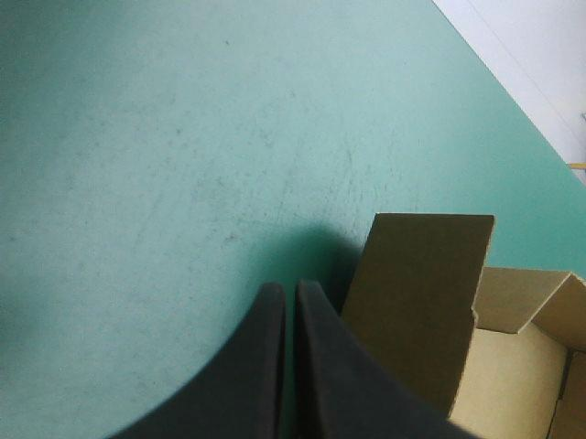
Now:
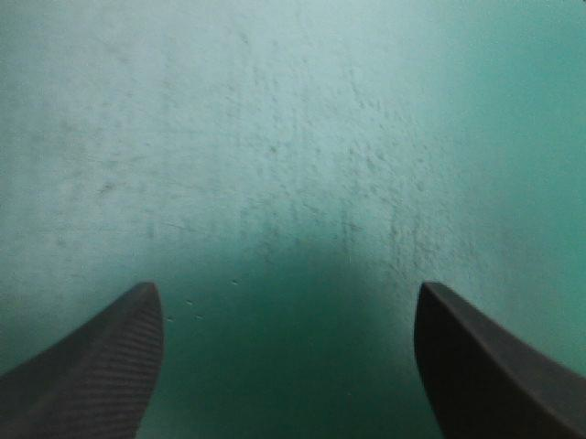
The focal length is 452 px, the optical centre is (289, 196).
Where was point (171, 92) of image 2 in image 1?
[292, 180]
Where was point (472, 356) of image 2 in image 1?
on the gripper
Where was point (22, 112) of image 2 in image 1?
[196, 163]
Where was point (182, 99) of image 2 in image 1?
[298, 188]
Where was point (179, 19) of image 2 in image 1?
[313, 129]
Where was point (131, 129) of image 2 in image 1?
[258, 198]
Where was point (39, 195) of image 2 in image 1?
[187, 227]
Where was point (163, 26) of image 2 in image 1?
[301, 130]
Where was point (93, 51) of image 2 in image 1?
[252, 134]
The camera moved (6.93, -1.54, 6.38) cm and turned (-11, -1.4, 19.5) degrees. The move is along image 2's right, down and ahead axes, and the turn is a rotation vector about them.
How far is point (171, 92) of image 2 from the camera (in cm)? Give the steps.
In image 1: (292, 180)
Lens distortion: small
With the camera's turn undone = (292, 180) rotated by (11, 1.4, -19.5) degrees = (283, 91)
Disparity in x = 283 - 171 = 112 px
Pixels from centre = 283 - 289 = -6 px
Depth = (focal length * move right - pixels from centre * move ahead) / disparity = (452 * 6.93 - (-6) * 6.38) / 112 = (3132.36 - (-38.28)) / 112 = 3170.64 / 112 = 28.3 cm
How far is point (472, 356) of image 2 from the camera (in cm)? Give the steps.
In image 1: it moves with the camera, so can't triangulate
Depth ≈ 8.9 cm
